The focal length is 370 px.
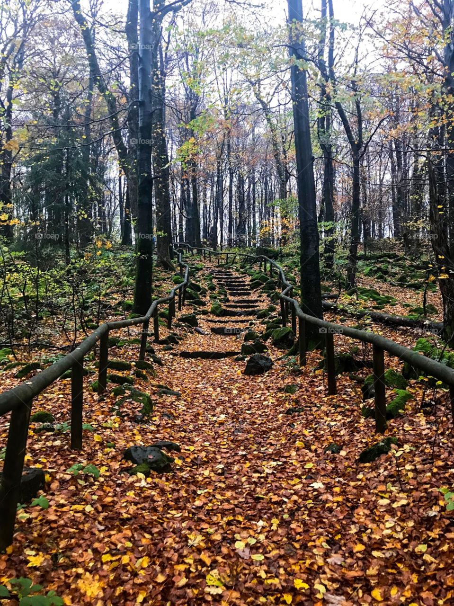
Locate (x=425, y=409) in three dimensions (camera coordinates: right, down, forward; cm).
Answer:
(222, 119, 416)

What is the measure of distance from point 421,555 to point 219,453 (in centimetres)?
241

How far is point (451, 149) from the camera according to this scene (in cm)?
777

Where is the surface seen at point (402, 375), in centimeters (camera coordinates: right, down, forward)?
(244, 101, 517)

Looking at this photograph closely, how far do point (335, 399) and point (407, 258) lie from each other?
53.5 ft

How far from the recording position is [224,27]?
792 cm

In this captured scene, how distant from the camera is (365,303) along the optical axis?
11.1 m

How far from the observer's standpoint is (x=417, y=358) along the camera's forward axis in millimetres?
3268

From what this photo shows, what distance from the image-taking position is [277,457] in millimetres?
4258

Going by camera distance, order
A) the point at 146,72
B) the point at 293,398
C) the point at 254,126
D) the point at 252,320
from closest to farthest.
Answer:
the point at 293,398
the point at 146,72
the point at 252,320
the point at 254,126

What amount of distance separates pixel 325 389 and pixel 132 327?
221 inches

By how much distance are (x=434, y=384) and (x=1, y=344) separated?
7395mm

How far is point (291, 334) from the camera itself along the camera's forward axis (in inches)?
352

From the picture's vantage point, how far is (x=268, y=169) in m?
37.6

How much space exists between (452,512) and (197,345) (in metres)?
7.66

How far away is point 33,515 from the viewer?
269 cm

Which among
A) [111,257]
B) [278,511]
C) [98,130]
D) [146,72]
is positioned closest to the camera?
[278,511]

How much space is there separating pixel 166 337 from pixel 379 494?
7237mm

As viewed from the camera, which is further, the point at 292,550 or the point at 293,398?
the point at 293,398

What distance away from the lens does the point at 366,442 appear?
404 centimetres

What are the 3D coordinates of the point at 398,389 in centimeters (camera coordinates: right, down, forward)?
(219, 110, 473)

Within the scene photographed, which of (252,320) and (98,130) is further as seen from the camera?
(98,130)

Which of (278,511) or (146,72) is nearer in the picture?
(278,511)
